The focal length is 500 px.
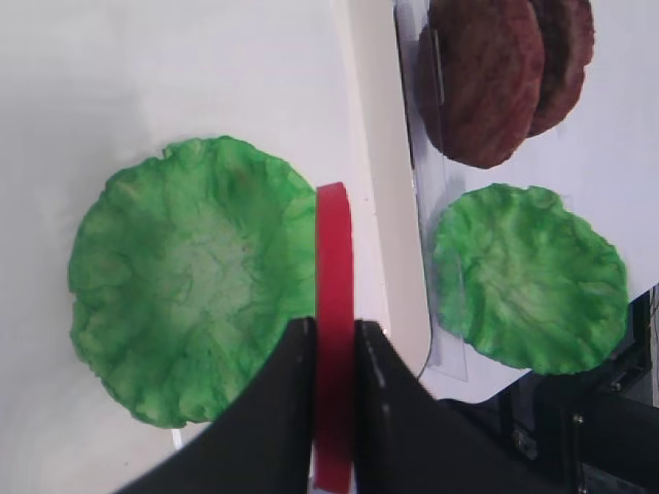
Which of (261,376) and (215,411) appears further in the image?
(215,411)

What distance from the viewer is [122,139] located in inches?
7.87

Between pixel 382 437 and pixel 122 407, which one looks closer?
pixel 382 437

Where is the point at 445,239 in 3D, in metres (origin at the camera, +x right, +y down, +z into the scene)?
(0.070, 0.009, 0.309)

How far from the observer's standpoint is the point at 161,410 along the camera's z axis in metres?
0.197

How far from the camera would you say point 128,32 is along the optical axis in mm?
198

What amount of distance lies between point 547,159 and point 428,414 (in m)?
0.345

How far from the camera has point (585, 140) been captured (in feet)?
1.334

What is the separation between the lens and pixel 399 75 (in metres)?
0.255

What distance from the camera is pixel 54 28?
0.603ft

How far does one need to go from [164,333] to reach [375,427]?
0.454 ft

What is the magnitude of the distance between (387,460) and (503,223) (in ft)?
0.822

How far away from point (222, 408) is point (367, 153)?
0.144 metres

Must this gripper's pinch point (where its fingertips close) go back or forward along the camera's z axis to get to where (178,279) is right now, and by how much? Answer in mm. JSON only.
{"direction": "forward", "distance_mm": 77}

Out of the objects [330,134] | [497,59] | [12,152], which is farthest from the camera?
[330,134]

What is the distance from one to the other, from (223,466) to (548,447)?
1.480 ft

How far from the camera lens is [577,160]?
0.402m

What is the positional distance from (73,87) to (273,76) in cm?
8.5

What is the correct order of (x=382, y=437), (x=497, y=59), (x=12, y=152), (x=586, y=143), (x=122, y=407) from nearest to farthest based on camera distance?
(x=382, y=437) → (x=12, y=152) → (x=122, y=407) → (x=497, y=59) → (x=586, y=143)

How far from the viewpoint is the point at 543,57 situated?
0.219m

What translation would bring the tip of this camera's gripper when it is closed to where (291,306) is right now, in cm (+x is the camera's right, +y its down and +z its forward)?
(-1.9, 0.9, 10.8)

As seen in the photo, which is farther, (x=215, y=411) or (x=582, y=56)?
(x=582, y=56)

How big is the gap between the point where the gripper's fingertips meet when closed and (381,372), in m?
0.032

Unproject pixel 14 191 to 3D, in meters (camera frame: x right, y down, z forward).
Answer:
(-0.112, -0.011, 0.180)

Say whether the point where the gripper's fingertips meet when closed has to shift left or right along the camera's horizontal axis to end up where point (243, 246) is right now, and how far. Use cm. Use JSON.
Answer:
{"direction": "left", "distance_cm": 3.8}

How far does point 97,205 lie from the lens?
17.6 cm

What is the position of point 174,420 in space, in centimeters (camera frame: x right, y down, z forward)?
(-6.1, 7.7, 20.0)
